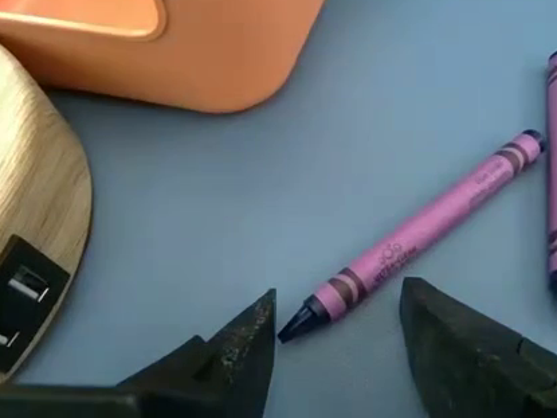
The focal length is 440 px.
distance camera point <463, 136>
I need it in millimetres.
roughly 130 millimetres

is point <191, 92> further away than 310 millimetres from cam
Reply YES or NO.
NO

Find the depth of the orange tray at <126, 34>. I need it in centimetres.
roughly 11.7 centimetres

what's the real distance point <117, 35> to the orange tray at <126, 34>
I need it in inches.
roughly 0.1 inches

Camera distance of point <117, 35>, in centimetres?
roughly 11.8 centimetres

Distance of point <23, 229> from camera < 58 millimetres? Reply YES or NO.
NO

